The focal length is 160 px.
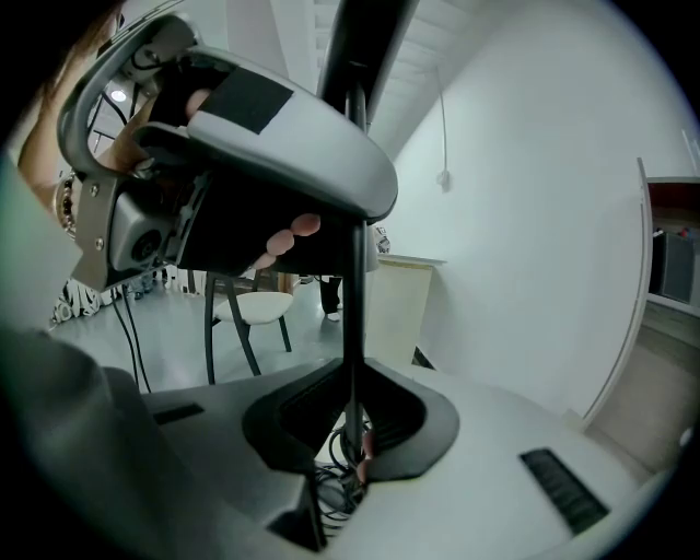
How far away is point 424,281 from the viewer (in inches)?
27.70

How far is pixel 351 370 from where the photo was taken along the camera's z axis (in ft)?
0.263

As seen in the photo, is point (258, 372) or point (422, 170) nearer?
point (258, 372)

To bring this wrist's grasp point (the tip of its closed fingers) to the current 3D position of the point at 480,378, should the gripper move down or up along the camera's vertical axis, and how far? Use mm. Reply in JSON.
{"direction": "down", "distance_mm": 403}

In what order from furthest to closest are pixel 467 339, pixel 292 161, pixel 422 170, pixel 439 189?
1. pixel 422 170
2. pixel 439 189
3. pixel 467 339
4. pixel 292 161

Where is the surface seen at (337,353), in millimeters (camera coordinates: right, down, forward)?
(-128, 553, 1138)

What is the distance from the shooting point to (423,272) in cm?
68.6

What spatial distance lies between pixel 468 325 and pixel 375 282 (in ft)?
1.703

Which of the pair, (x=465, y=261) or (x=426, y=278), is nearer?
(x=426, y=278)

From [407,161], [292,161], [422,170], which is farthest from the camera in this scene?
[407,161]

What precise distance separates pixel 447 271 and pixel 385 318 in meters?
0.513

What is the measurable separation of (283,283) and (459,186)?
1.842m

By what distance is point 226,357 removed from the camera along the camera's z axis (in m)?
0.849

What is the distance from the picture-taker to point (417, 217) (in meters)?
1.369

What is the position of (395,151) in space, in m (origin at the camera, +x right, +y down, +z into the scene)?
(0.574, -1.799, 1.989)

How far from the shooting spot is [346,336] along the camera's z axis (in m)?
0.079

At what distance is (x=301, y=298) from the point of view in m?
2.297

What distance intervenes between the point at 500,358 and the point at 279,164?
845 mm

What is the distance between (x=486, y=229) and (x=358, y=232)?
868mm

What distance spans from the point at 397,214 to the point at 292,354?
1773 millimetres

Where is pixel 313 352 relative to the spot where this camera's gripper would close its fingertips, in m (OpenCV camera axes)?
(-0.293, 0.488, 1.010)

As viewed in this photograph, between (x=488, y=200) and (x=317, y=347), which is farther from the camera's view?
(x=317, y=347)

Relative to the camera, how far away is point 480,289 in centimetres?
66.7

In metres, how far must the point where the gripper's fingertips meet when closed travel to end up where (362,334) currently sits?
0.038

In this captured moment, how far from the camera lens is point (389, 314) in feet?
2.409

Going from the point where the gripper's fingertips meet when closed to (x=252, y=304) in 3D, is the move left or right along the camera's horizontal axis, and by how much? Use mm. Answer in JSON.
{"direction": "left", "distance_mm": 503}

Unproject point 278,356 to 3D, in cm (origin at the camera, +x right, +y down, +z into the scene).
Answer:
(-51.9, 53.1, 100.4)
